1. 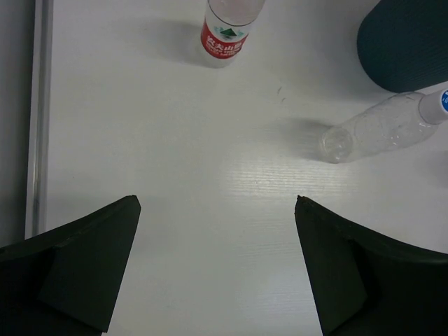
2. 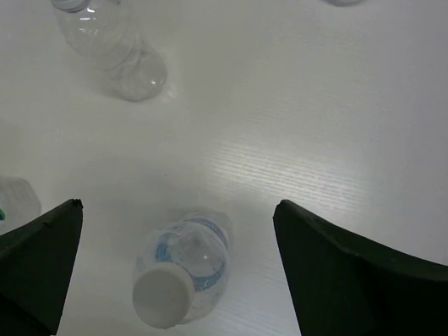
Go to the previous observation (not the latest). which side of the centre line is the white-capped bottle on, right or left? right
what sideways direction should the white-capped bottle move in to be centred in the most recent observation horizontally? right
